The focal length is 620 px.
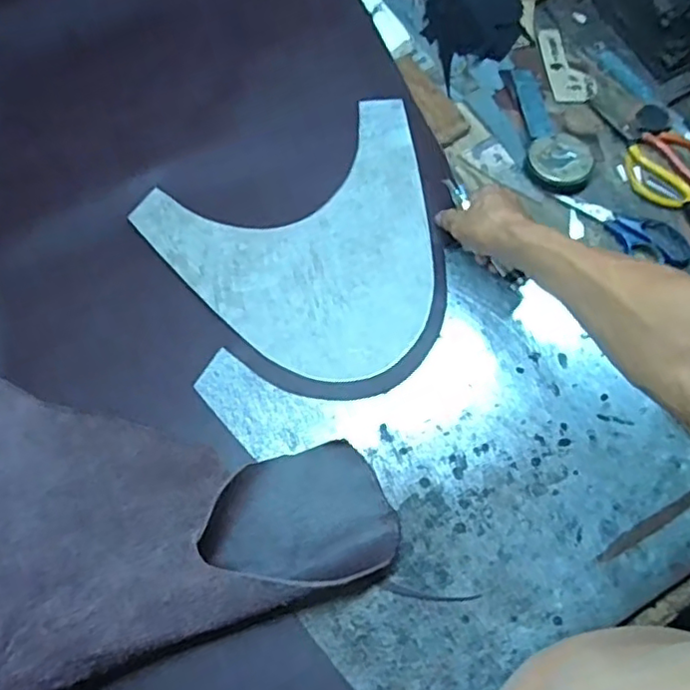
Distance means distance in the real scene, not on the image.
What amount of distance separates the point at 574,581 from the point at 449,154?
508 millimetres

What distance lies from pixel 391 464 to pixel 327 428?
0.236ft

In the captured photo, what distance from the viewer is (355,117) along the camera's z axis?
753 millimetres

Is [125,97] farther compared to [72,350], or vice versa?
[125,97]

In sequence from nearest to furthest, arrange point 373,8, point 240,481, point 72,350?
point 240,481 → point 72,350 → point 373,8

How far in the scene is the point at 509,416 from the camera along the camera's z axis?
61.2cm

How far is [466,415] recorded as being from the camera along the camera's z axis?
61.3 centimetres

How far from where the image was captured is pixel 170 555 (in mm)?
523

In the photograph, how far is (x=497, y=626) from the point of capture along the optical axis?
1.750 ft

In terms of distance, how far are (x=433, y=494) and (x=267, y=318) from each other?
249mm

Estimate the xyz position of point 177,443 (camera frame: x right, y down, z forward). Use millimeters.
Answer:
(-164, 97, 612)

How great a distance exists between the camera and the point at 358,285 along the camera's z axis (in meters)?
0.67

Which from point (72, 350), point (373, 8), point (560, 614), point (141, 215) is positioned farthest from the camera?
point (373, 8)

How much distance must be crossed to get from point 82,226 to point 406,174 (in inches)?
14.69

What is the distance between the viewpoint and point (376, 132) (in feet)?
2.43

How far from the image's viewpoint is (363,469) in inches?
23.56

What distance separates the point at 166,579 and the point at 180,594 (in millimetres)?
17

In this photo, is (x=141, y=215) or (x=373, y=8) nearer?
(x=141, y=215)

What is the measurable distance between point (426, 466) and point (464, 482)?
38mm

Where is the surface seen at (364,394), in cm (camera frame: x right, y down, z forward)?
(2.0, 5.0, 63.0)

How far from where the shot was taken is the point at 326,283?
67.8cm

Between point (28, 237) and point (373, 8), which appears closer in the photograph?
point (28, 237)

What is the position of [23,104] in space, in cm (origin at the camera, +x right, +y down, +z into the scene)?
(-37.8, -28.3, 73.2)
